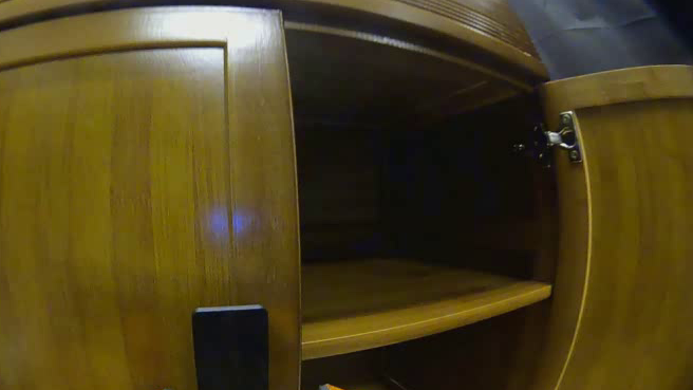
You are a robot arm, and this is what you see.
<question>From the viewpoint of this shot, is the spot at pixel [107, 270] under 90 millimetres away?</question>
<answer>No.</answer>
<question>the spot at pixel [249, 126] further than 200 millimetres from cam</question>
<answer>No.</answer>
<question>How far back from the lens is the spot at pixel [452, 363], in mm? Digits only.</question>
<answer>385</answer>
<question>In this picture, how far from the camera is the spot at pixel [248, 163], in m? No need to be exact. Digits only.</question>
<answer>0.15</answer>
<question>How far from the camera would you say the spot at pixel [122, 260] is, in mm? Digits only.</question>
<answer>119</answer>
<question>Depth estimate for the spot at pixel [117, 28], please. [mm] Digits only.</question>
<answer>126</answer>
